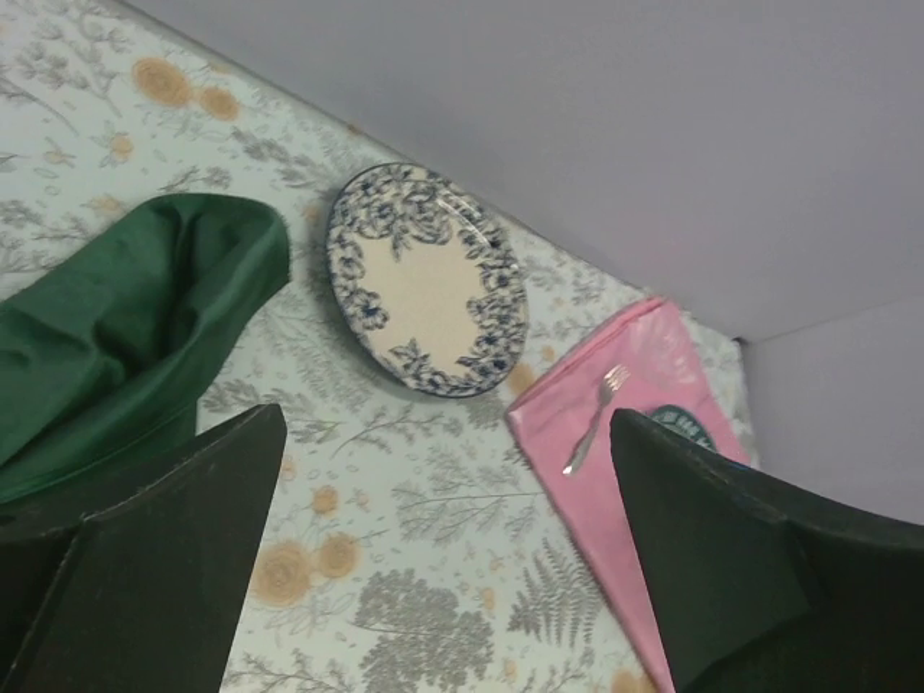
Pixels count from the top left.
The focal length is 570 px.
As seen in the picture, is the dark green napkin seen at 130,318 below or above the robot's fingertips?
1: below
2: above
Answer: 2
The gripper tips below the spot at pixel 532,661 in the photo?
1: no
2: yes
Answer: 1
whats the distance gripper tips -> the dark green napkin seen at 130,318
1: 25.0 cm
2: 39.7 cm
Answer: 1
